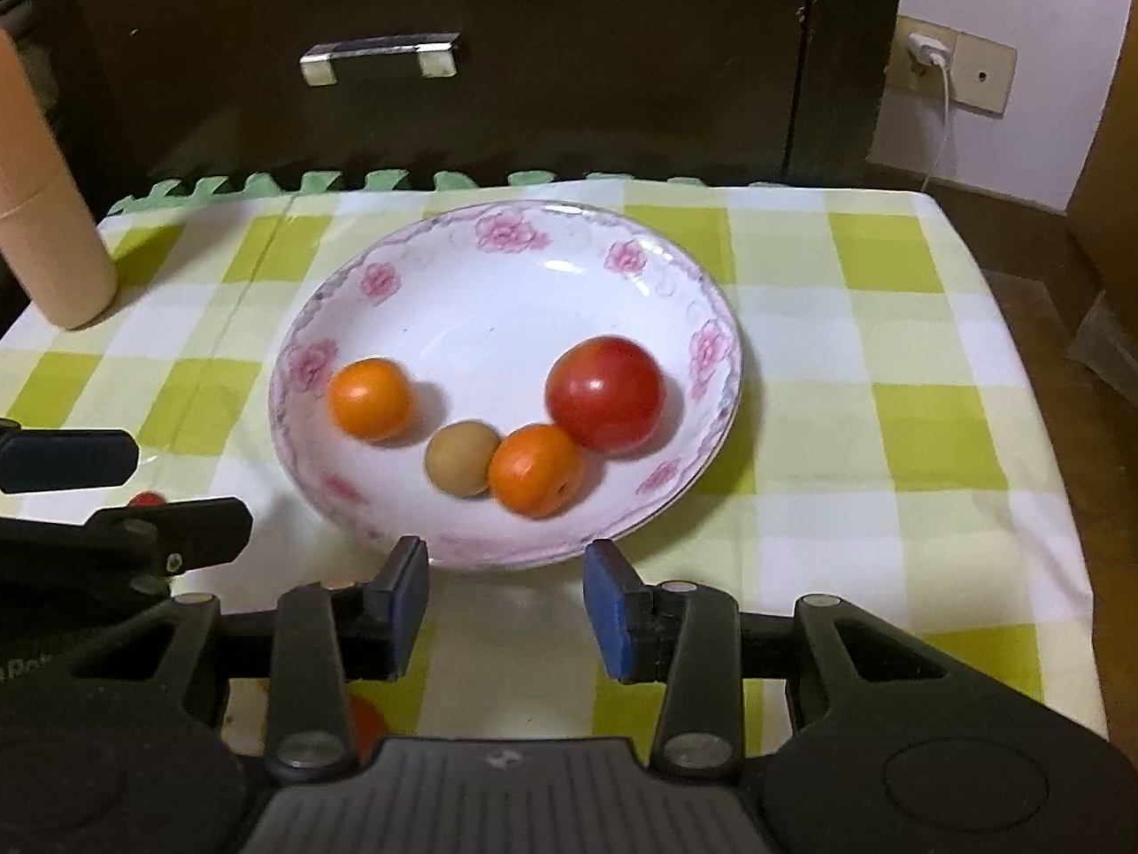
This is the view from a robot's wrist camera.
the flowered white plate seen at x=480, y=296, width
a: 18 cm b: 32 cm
a
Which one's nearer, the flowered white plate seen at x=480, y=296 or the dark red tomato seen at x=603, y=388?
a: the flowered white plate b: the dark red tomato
b
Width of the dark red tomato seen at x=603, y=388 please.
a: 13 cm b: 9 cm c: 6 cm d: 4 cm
d
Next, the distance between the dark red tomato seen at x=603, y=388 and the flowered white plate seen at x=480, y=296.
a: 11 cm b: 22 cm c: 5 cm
a
